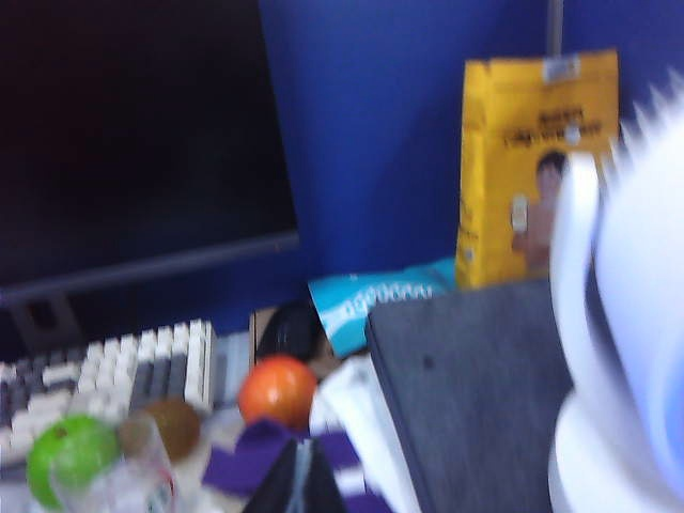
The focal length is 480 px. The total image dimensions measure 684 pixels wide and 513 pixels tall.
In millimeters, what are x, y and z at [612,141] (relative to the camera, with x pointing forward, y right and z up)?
(502, 272, 116)

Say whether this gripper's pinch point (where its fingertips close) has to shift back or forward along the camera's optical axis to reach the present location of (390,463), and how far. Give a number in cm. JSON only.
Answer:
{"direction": "forward", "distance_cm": 27.7}

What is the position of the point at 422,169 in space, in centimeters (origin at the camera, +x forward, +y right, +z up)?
(63.8, 9.8, 11.2)

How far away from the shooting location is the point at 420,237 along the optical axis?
26.89 inches

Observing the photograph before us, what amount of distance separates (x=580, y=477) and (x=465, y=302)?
8.44 inches

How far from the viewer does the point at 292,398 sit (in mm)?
462

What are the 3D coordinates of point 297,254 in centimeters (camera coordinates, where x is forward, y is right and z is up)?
(65.3, -6.8, 0.0)

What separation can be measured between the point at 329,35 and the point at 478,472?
0.461 metres

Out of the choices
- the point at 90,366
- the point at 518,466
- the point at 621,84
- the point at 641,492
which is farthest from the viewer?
the point at 90,366

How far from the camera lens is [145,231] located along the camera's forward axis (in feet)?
1.534

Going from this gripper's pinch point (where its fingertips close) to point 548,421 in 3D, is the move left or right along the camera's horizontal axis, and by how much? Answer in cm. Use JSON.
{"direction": "right", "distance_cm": 16.4}

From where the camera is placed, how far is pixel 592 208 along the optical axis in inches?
8.65

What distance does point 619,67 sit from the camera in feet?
1.553

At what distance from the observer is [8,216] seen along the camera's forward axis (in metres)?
0.432

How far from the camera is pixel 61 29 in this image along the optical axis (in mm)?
386

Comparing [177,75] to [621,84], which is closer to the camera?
[177,75]

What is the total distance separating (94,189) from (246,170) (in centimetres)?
13.5

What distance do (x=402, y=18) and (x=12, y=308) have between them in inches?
22.03

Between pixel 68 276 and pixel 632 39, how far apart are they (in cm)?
57.0

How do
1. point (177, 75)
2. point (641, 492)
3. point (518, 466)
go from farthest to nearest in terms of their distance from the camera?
1. point (177, 75)
2. point (518, 466)
3. point (641, 492)

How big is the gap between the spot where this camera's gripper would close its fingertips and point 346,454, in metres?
0.302

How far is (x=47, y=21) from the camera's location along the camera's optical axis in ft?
1.253

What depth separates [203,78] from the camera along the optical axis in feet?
1.400

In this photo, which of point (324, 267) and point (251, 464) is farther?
point (324, 267)

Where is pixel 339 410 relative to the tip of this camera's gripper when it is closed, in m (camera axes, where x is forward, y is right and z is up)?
(0.316, 0.002, -0.095)

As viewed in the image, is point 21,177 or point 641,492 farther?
point 21,177

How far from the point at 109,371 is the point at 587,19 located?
0.643m
